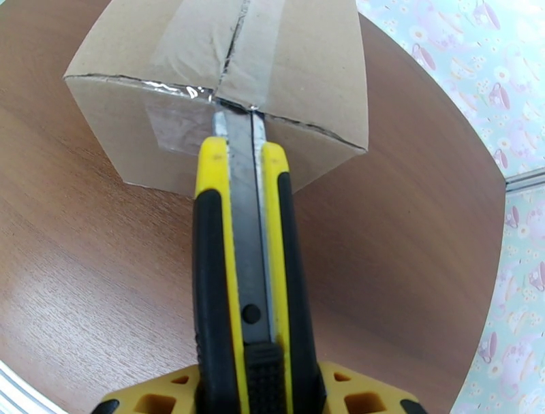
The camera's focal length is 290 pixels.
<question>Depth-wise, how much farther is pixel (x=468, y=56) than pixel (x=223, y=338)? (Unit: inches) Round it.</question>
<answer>Approximately 11 in.</answer>
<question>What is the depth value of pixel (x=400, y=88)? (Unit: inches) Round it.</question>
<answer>Maybe 14 in.</answer>
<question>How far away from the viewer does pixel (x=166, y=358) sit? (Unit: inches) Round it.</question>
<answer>9 in, roughly.</answer>
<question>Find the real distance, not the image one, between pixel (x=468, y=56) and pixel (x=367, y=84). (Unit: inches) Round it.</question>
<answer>About 11 in, straight-line.</answer>
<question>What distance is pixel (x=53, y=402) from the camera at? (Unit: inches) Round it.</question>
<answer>Roughly 7 in.</answer>
